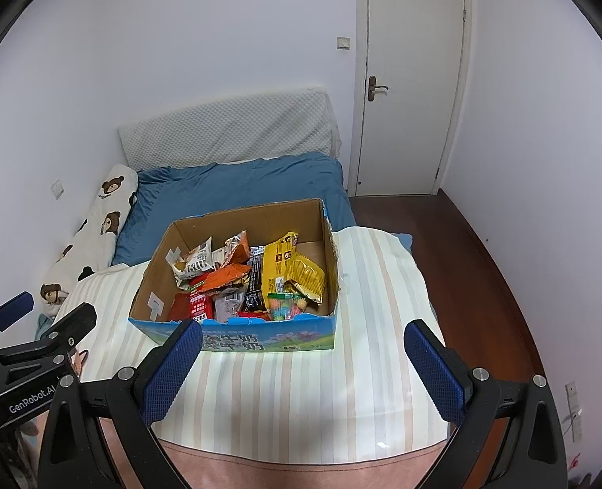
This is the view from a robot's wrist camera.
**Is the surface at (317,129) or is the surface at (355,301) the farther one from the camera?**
the surface at (317,129)

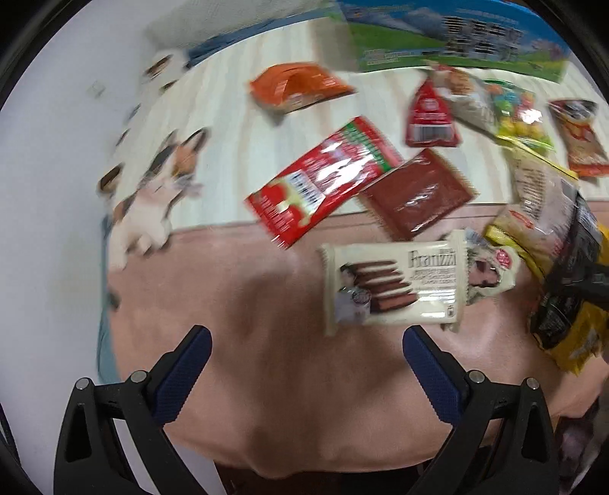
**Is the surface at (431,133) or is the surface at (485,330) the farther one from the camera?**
the surface at (431,133)

